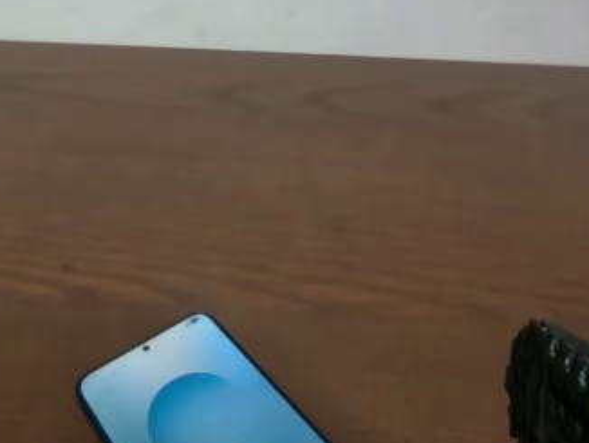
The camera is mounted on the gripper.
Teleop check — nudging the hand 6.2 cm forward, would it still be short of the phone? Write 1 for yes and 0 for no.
1
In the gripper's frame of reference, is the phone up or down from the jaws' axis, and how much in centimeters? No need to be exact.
down: 14
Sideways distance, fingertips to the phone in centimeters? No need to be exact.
left: 2
